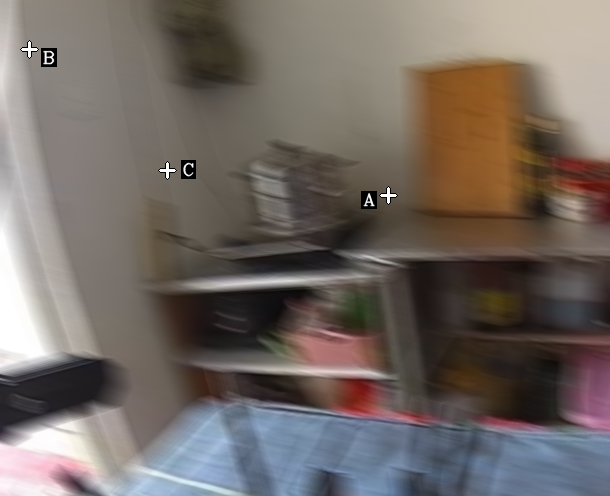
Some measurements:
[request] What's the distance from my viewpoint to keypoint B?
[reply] 120 cm
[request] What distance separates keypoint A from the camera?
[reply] 164 cm
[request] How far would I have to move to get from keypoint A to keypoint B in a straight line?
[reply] 115 cm
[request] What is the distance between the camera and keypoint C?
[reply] 161 cm
